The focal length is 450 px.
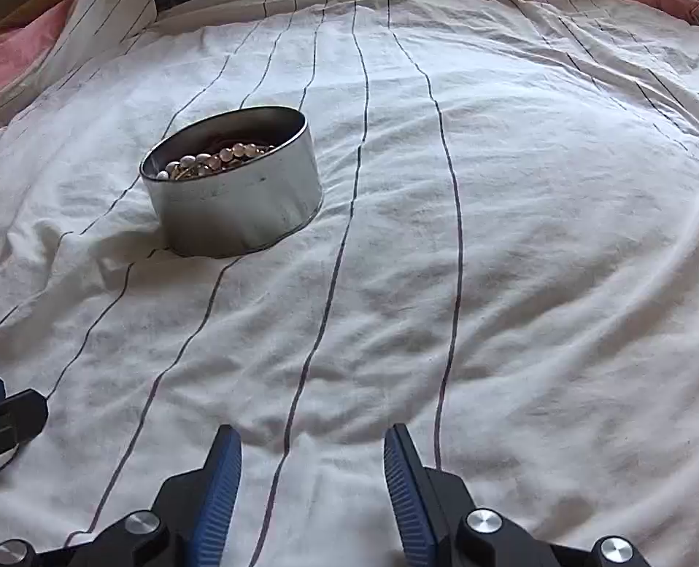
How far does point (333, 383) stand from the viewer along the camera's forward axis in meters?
0.161

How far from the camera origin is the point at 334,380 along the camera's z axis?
0.162 metres

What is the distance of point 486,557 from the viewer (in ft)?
0.220

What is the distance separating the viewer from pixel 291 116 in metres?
0.252

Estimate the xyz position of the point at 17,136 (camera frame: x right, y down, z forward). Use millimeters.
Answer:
(-381, -187, 403)

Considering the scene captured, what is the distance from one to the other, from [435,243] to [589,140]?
0.174 m

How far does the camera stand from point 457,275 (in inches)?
7.38

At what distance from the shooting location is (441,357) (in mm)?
165

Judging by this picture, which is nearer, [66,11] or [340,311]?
[340,311]

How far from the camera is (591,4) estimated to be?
0.670 metres

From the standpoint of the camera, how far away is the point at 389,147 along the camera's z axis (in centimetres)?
27.9

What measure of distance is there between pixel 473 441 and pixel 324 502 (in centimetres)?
5.3

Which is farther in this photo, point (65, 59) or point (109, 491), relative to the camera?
point (65, 59)

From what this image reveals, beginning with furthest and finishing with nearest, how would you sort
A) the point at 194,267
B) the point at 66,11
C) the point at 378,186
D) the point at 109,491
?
the point at 66,11, the point at 378,186, the point at 194,267, the point at 109,491

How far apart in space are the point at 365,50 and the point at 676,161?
380 mm

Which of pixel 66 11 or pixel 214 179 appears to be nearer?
pixel 214 179

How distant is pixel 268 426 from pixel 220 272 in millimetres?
84

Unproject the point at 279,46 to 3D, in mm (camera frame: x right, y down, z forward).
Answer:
(-88, -322, 541)

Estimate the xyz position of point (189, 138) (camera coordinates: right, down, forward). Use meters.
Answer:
(-0.100, -0.096, 0.266)

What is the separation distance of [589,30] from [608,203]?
581 mm

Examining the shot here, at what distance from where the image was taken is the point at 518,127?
295 millimetres

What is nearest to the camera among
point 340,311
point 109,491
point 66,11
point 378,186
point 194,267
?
point 109,491

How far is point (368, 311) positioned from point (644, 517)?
0.427 ft
